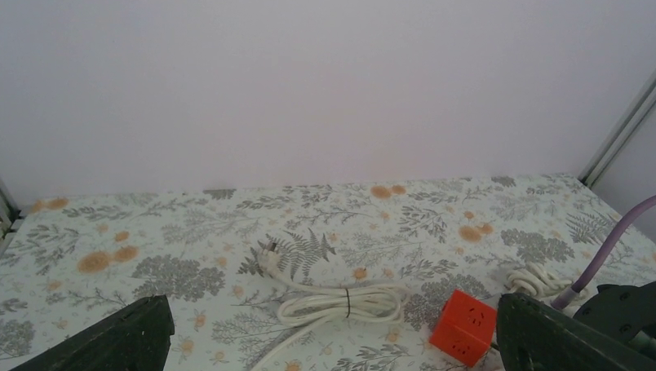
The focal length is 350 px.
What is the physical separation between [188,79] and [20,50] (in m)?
0.200

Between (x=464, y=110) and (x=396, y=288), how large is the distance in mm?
365

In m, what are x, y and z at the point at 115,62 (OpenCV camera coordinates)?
(-0.290, -0.168, 0.475)

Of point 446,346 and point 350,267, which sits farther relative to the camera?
point 350,267

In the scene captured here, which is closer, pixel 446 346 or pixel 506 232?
pixel 446 346

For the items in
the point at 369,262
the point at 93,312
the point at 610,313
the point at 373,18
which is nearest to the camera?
the point at 610,313

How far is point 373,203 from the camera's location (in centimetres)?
67.3

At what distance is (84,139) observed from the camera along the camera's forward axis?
536mm

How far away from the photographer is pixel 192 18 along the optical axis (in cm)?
46.1

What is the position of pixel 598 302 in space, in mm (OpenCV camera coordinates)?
(179, 78, 233)

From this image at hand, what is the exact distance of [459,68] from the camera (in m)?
0.596

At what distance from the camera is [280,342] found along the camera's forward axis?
0.427 meters

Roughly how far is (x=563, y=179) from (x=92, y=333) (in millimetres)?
958

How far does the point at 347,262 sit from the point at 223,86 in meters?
0.330

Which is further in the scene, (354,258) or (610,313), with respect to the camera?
(354,258)

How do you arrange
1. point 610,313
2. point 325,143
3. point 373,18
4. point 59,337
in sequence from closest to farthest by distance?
point 610,313 → point 59,337 → point 373,18 → point 325,143

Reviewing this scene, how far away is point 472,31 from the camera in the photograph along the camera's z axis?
55.7cm

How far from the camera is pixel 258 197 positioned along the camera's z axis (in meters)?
0.648

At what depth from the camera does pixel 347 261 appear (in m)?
0.557

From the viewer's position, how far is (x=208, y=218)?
1.950ft

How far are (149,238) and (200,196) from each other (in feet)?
0.389

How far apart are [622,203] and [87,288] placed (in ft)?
3.414

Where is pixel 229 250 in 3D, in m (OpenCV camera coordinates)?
(-0.153, 0.101, 0.546)
